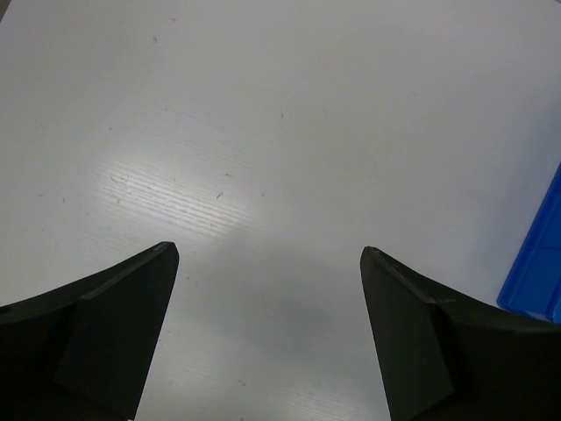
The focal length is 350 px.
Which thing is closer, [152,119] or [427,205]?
[152,119]

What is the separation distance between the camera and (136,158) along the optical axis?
38.3 cm

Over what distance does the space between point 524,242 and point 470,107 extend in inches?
7.44

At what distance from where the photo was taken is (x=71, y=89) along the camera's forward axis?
0.38 m

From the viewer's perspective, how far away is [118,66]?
387mm

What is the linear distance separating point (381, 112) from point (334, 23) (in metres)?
0.13

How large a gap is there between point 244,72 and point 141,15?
13.4cm

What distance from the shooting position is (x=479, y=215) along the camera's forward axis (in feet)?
1.43

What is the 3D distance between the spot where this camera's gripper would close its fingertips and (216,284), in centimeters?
25.4

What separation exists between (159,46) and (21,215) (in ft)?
0.79

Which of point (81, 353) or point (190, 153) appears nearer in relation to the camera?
point (81, 353)

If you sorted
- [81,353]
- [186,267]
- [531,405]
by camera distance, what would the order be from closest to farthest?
[531,405]
[81,353]
[186,267]

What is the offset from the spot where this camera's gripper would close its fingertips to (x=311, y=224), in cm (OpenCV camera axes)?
(4.2, -0.3, 25.6)

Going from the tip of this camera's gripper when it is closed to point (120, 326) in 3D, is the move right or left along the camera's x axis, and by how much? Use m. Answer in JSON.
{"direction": "left", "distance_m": 0.040}

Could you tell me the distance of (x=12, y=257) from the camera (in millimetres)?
359

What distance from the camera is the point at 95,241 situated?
0.37 metres

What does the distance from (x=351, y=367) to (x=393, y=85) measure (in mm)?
348

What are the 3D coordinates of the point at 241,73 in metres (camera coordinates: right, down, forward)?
(-0.046, -0.166, 0.405)

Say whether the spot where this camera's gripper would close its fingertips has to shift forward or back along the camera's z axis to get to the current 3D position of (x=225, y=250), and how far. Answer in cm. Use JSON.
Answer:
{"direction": "forward", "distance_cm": 24.0}

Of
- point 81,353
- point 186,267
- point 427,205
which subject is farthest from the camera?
point 427,205

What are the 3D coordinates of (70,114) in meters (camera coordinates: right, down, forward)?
(-0.232, -0.110, 0.376)

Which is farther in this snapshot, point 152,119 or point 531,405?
point 152,119

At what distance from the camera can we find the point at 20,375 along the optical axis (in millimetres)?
62

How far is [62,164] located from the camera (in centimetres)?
37.2

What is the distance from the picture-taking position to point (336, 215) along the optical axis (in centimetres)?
41.0

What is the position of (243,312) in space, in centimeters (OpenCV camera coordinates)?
(-4.2, 11.1, 38.8)

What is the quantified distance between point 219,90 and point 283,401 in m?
0.36
